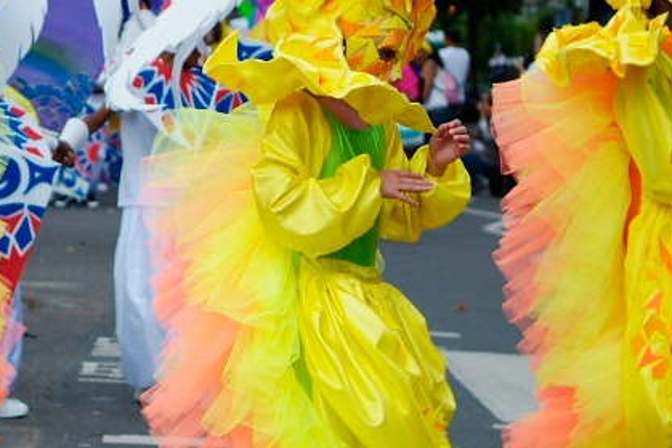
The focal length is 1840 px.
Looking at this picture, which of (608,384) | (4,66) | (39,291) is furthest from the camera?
(39,291)

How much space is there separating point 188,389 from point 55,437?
315cm

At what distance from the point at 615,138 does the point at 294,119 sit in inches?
61.2

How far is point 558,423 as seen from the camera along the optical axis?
6.11 meters

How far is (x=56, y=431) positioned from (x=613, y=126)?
3189mm

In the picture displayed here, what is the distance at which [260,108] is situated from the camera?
17.0 feet

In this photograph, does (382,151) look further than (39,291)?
No

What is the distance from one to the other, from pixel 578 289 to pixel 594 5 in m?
17.0

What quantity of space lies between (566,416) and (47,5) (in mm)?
3591

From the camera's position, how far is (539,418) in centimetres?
617

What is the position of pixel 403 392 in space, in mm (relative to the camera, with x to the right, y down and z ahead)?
(176, 440, 4836)

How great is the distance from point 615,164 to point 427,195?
111 cm

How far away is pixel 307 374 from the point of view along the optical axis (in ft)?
16.1

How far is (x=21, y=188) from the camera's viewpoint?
8.43 meters

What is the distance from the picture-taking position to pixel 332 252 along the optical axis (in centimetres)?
498

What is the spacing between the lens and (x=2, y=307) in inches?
231

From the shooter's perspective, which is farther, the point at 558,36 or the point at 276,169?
the point at 558,36

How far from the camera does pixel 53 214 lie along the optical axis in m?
19.1

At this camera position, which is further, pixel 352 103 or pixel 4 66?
pixel 4 66

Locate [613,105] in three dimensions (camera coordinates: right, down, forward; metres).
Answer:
(0.91, -0.39, 6.07)

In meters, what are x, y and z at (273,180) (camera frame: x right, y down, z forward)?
(-0.16, -0.11, 4.82)

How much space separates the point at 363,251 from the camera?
5082mm

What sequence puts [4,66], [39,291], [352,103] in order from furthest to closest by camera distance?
[39,291] → [4,66] → [352,103]
